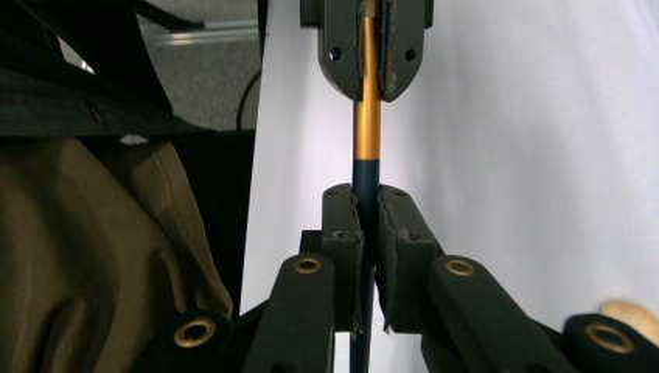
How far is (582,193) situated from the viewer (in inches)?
7.37

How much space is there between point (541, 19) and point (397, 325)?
10.05 inches

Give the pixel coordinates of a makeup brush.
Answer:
(369,128)

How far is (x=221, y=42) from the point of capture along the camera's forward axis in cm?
111.9

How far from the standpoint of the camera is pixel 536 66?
0.221m

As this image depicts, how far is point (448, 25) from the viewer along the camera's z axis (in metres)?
0.240

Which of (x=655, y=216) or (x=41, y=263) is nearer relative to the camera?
(x=655, y=216)

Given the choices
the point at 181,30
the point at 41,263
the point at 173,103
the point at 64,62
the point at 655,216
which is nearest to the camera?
the point at 655,216

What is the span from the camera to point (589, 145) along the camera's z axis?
197mm

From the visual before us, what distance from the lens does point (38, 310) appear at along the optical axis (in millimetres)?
219

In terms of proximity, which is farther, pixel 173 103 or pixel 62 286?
pixel 173 103

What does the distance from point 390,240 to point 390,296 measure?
13 mm

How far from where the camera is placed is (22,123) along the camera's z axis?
259 mm

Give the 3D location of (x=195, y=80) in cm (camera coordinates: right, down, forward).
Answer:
(-42.6, -34.5, 107.5)

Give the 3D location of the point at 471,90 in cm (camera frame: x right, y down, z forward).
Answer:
(9.3, -6.3, 21.9)

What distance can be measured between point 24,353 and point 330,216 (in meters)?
0.245

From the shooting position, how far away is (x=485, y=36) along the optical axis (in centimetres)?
23.4

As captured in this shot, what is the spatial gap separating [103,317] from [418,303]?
25.8 centimetres
